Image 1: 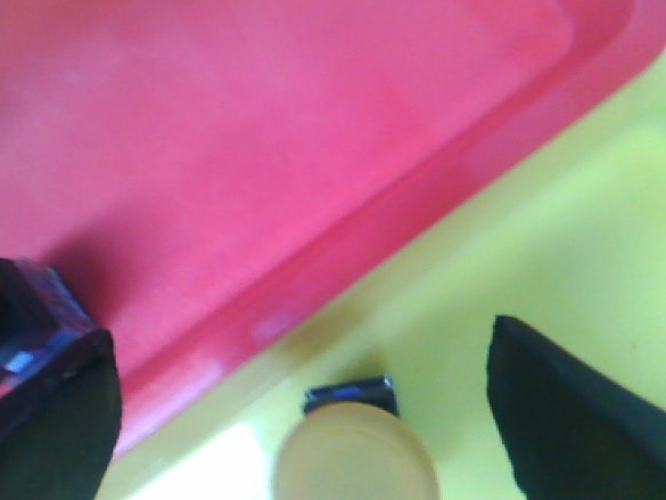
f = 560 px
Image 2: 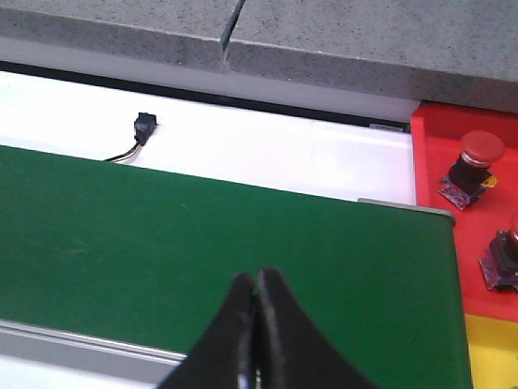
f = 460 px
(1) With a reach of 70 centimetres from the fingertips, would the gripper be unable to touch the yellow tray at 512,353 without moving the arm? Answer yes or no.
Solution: No.
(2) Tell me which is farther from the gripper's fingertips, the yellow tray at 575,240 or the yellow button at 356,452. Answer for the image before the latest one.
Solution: The yellow tray.
